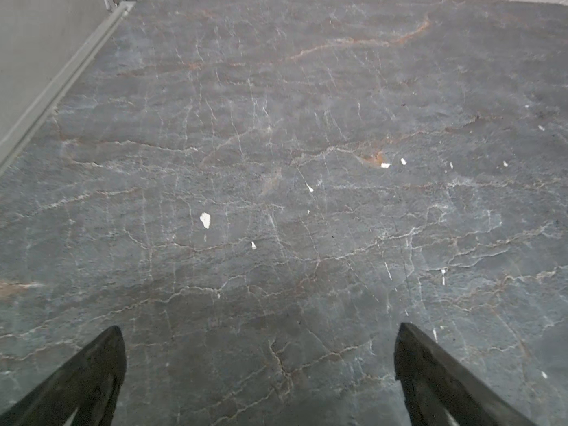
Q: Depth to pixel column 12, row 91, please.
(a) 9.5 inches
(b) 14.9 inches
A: a
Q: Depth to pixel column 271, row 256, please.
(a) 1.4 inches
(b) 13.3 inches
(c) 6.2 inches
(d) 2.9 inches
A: c
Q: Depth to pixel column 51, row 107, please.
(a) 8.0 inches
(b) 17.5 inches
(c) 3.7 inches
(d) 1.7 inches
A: a
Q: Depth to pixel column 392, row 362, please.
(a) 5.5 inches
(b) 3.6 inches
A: a
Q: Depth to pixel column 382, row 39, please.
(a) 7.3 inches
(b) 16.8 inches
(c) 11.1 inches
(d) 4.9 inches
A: c
